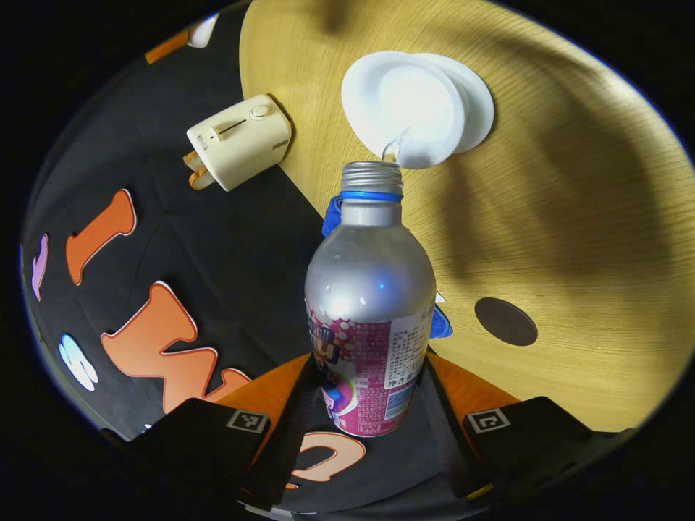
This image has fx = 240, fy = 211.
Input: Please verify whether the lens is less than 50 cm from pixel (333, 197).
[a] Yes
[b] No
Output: a
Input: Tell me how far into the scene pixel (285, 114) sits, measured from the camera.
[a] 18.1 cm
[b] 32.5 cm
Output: b
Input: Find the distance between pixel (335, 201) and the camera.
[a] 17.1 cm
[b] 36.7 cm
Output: b
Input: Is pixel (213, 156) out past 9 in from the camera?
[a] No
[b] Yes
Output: b
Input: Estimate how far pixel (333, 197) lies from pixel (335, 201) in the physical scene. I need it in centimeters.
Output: 1.0 cm
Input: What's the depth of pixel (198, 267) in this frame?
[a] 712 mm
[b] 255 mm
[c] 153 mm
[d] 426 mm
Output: d
